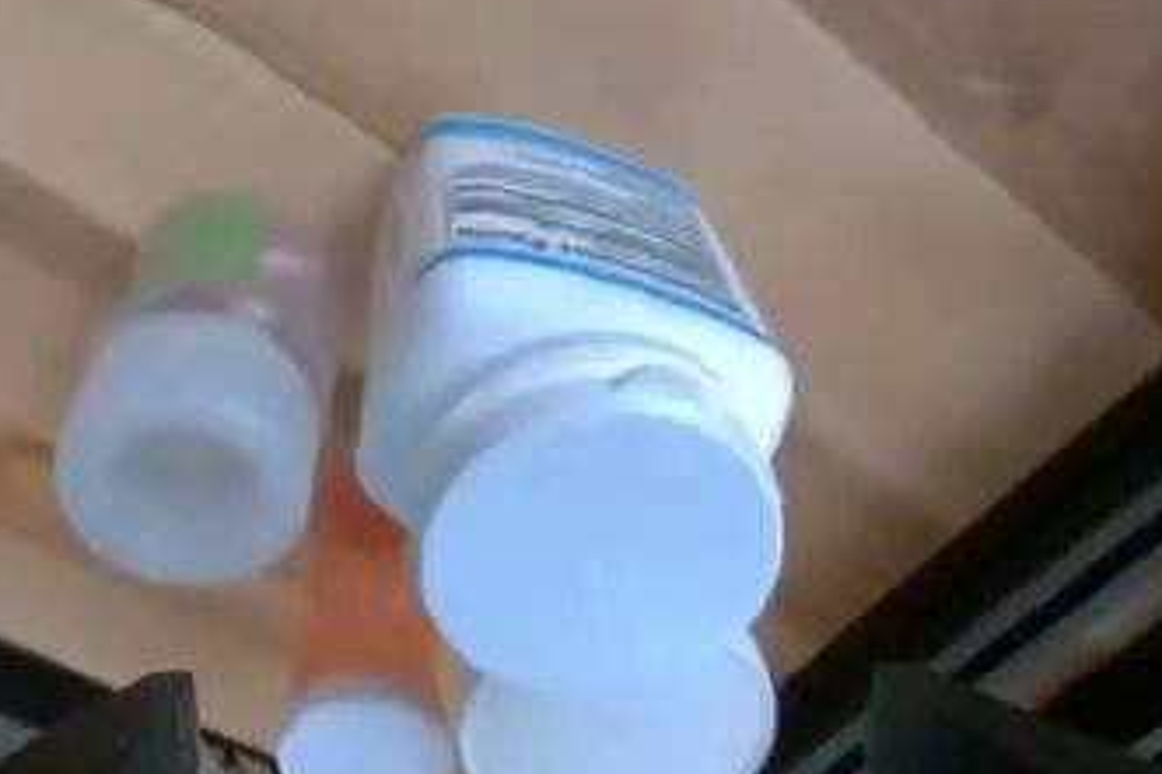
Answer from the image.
1. Using the small white bottle at (197, 408) as the anchor, say whether the cap at (603, 520) is right or left of it in the image.
right
2. Is the measured width of the small white bottle at (197, 408) above 50 mm?
no
3. Estimate the width of the cap at (603, 520): is it below 100 mm?
yes
